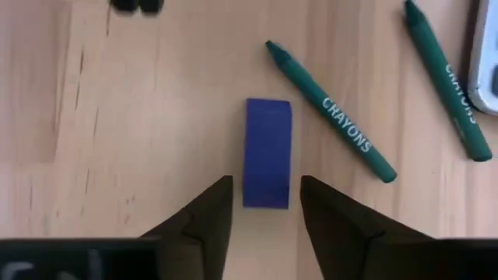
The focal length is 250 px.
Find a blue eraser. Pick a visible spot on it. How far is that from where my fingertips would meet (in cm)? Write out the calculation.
Where the fingertips would meet: at (272, 185), depth ≈ 10.9 cm
Blue eraser: at (268, 152), depth ≈ 11.1 cm
Ahead = object depth - fingertip depth = 11.1 - 10.9 = 0.2 cm
Right of the fingertips ≈ -0.2 cm
Down from the fingertips ≈ -1.4 cm
Distance = √(ahead² + right² + down²) = √(0.2² + (-0.2)² + (-1.4)²) = 1.4 cm
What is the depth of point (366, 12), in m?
0.124
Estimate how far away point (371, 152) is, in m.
0.117
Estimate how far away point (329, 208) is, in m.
0.079
